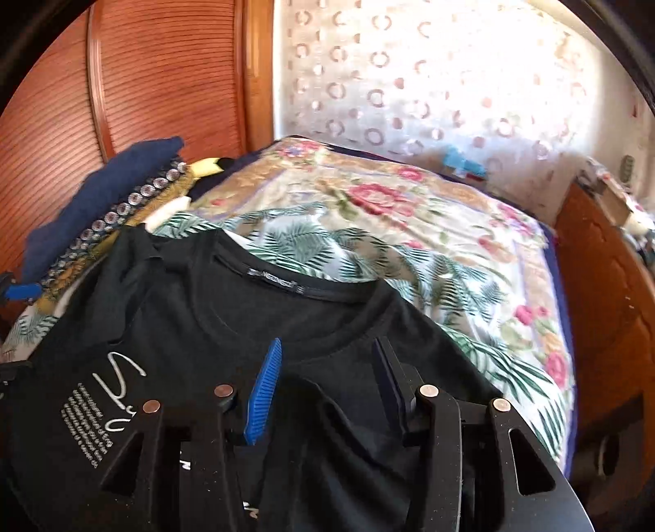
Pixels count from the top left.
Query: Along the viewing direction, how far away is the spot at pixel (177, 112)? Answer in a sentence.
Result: The distance between the lens and the spot at pixel (177, 112) is 723 millimetres.
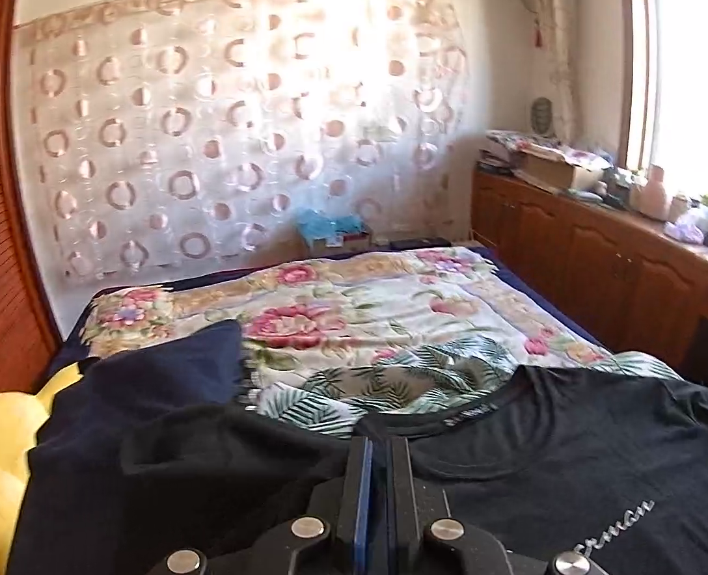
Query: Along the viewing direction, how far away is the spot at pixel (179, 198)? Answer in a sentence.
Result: The distance between the lens and the spot at pixel (179, 198) is 1785 millimetres.
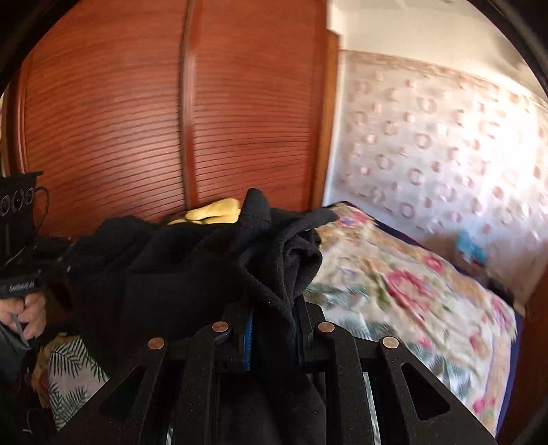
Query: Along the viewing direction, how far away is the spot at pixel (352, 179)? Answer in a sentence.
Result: The distance between the lens and the spot at pixel (352, 179) is 2031 millimetres.
